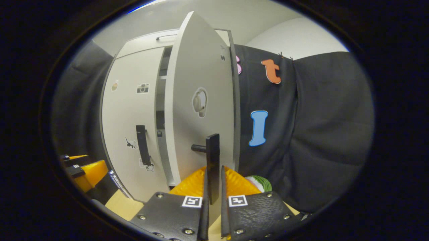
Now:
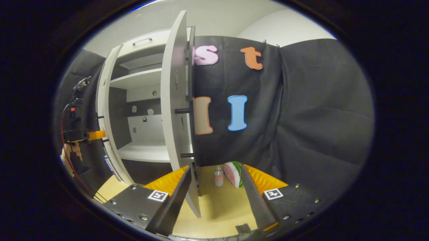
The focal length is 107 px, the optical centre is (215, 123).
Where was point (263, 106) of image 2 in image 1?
[281, 120]
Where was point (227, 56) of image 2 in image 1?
[249, 68]
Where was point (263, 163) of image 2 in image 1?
[275, 174]
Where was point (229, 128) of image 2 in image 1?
[250, 143]
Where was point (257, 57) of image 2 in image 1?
[276, 70]
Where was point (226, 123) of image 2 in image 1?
[247, 139]
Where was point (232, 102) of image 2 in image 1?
[255, 118]
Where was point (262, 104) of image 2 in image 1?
[280, 118]
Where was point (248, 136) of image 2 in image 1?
[266, 150]
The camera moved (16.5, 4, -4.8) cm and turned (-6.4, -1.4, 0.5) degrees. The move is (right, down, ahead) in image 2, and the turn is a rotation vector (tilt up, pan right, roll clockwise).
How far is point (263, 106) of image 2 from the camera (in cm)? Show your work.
In image 1: (281, 120)
Lens distortion: too large to triangulate
Estimated depth ≈ 75.9 cm
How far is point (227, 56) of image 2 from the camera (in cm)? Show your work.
In image 1: (249, 68)
Lens distortion: too large to triangulate
Estimated depth ≈ 62.4 cm
